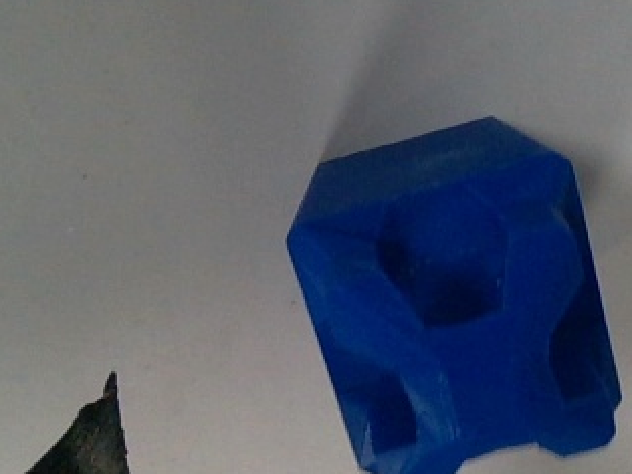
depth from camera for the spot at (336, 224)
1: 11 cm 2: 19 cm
1: 11 cm
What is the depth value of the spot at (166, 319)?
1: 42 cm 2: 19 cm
2: 19 cm
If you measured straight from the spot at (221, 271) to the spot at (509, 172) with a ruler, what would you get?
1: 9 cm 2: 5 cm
1: 9 cm
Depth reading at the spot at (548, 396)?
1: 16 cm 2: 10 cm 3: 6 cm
2: 10 cm
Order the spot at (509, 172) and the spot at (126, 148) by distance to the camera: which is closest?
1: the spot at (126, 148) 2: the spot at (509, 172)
2: the spot at (509, 172)
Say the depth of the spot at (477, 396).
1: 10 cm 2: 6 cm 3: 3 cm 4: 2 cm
1: 10 cm
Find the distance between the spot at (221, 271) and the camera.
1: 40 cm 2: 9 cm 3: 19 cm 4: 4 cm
3: 19 cm
